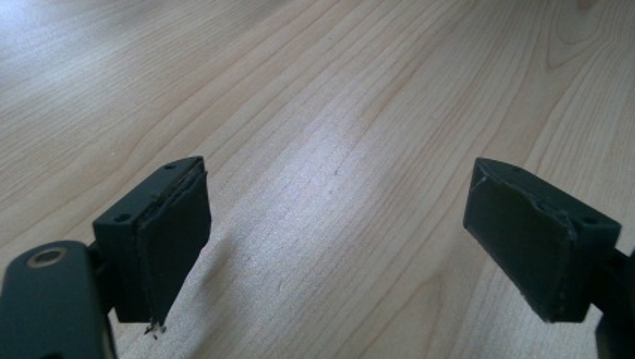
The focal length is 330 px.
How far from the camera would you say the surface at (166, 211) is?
0.073 metres.
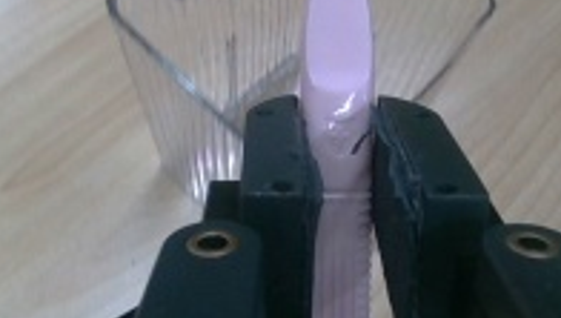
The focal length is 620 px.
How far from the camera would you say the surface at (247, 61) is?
0.300 metres.
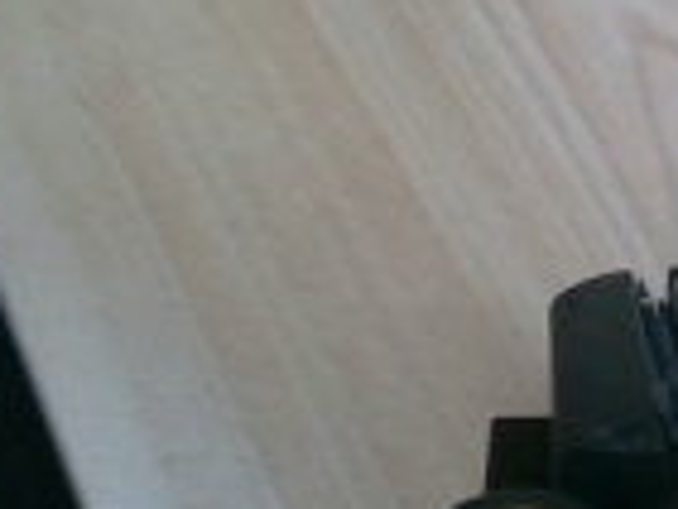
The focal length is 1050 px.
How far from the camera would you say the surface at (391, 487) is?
0.138 metres.
